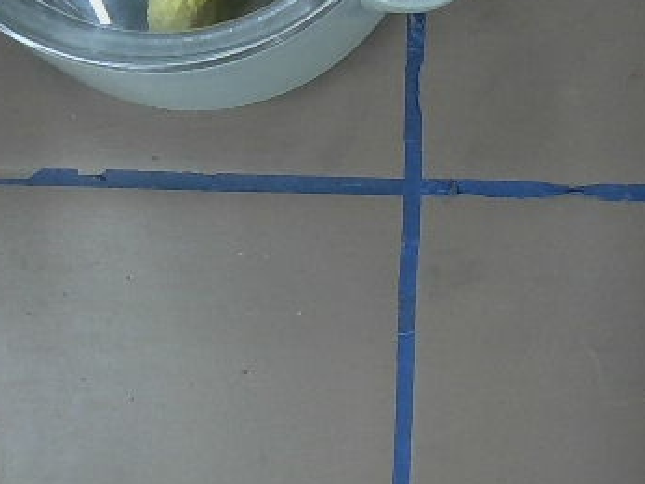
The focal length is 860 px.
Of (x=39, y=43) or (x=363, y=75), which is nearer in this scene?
(x=39, y=43)

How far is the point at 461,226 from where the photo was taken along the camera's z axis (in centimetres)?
49.9

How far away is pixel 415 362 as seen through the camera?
0.503 m

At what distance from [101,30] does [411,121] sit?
7.54 inches

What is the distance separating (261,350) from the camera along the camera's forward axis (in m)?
0.506

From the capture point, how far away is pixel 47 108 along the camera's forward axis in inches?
19.82

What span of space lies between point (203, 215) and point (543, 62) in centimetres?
21.3

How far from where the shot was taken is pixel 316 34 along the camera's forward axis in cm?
38.1

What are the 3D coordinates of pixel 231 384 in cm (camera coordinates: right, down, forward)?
(-5.3, 8.4, 50.8)

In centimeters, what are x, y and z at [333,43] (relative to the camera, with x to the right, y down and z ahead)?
(0.5, -9.3, 41.4)

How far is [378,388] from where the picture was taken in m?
0.505

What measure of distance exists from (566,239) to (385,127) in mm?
123

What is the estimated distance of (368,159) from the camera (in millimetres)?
499

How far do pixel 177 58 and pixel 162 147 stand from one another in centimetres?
14.4

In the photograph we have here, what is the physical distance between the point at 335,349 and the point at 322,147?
0.383ft

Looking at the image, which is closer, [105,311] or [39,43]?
[39,43]

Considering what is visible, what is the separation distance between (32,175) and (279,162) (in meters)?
0.141

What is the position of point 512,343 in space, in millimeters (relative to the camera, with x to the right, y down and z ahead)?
(111, 59, 501)

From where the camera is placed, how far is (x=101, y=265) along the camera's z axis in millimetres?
507

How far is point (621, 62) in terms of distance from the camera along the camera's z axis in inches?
19.33

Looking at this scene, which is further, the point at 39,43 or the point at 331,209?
the point at 331,209
